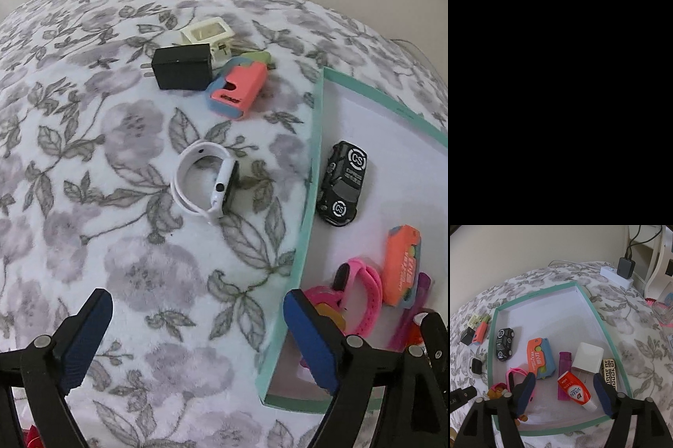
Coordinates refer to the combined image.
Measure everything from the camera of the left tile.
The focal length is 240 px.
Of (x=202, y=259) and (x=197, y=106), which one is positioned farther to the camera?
(x=197, y=106)

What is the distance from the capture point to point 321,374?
0.07 m

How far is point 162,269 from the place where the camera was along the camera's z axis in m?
0.17

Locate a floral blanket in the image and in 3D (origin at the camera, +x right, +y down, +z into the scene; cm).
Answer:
(40, 193), at (-17.0, -3.0, 17.7)

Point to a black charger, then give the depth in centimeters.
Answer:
[184,67], 17.7 centimeters

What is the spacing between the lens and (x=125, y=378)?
0.15 m

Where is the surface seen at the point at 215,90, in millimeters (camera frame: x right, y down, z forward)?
(-5, -116, 188)

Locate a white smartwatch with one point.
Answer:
[209,180]

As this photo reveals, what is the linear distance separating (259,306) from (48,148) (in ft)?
0.81

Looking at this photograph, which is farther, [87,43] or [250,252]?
[87,43]

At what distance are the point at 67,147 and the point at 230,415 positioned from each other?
0.28m

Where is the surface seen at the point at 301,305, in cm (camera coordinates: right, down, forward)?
(3.4, 3.4, 9.5)

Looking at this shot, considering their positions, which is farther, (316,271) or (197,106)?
(197,106)

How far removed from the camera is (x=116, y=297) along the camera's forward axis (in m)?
0.17

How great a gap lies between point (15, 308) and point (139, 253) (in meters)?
0.14

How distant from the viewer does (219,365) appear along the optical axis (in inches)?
6.40

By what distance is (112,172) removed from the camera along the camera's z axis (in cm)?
18.7

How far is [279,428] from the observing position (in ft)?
0.50

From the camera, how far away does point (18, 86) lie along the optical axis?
0.20 meters

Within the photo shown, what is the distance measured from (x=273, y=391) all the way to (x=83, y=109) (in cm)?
31.6
